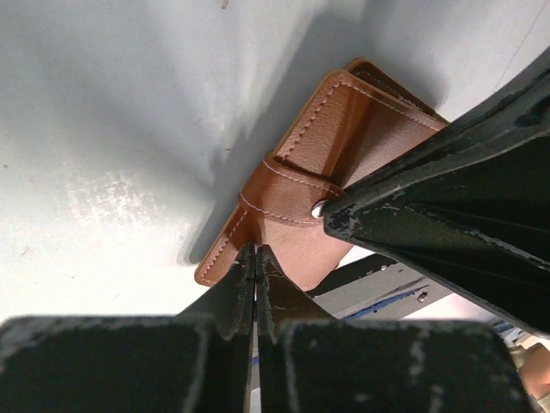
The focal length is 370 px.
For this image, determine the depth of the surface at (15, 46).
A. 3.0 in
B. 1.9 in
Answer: A
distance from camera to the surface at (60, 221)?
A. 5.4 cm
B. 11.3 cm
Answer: B
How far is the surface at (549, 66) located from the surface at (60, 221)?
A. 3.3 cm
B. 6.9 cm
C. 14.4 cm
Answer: C
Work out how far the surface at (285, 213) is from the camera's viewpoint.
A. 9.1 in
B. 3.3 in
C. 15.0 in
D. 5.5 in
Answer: D
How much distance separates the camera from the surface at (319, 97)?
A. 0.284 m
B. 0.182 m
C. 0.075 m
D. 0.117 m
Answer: D
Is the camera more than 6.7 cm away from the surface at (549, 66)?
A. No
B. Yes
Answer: B
